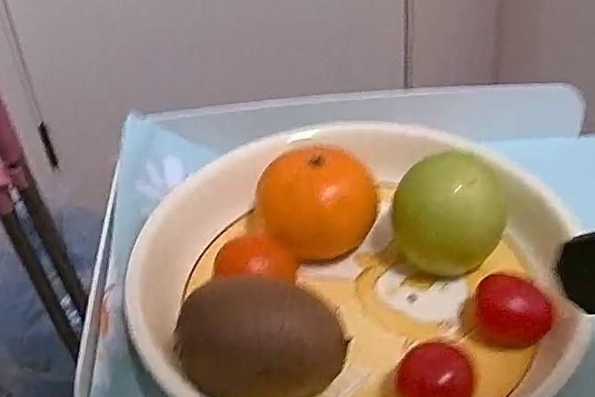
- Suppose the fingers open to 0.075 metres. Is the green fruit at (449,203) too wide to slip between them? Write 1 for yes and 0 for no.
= 0
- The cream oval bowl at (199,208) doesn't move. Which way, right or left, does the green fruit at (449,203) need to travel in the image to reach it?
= left
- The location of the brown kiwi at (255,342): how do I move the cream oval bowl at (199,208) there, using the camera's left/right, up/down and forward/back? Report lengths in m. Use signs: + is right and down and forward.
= (0.03, 0.06, -0.08)
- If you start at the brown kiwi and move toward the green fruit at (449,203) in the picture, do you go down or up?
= up
